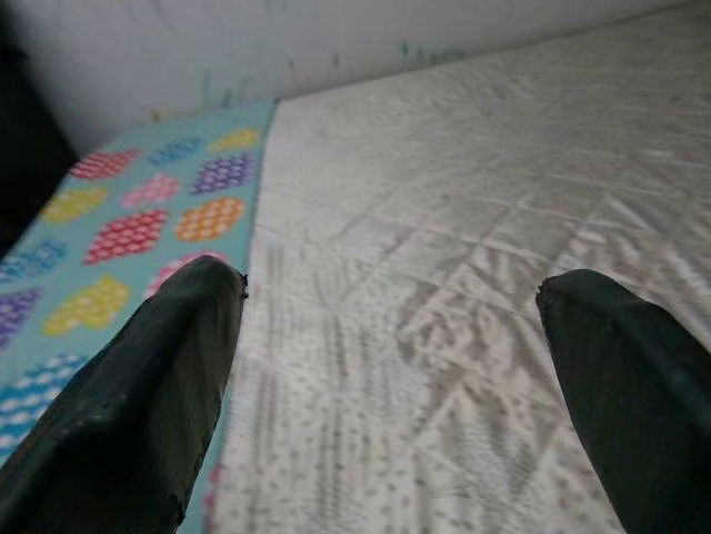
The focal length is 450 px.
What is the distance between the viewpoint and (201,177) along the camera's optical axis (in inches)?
37.37

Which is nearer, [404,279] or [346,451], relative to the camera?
[346,451]

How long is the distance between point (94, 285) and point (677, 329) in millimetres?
803

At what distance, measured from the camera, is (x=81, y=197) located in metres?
0.986

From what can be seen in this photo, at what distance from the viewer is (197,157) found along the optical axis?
3.391 feet

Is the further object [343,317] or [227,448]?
[343,317]

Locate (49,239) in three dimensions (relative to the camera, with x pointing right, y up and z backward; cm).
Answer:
(-58.6, 4.5, -87.3)

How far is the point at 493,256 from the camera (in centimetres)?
58.4

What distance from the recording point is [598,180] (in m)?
0.667

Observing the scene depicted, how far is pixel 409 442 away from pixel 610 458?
35.8cm

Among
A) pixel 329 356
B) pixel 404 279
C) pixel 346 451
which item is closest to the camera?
pixel 346 451

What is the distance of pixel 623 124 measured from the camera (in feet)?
2.571

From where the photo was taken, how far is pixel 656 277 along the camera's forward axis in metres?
0.500

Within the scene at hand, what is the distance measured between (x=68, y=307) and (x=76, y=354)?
0.396 ft

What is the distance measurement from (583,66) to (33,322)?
1.175 metres

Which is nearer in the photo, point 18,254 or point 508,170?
point 508,170

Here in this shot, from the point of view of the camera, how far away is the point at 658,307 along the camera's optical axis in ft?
0.253

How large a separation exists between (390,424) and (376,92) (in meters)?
0.925

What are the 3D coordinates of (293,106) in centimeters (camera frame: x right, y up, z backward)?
(-16.0, 41.0, -119.0)

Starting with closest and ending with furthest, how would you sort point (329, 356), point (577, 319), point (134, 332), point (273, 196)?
point (134, 332)
point (577, 319)
point (329, 356)
point (273, 196)

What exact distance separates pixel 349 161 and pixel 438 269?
0.377m

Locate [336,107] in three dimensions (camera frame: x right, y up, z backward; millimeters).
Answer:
(-47, 383, -1121)

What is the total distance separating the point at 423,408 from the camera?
43.7 centimetres
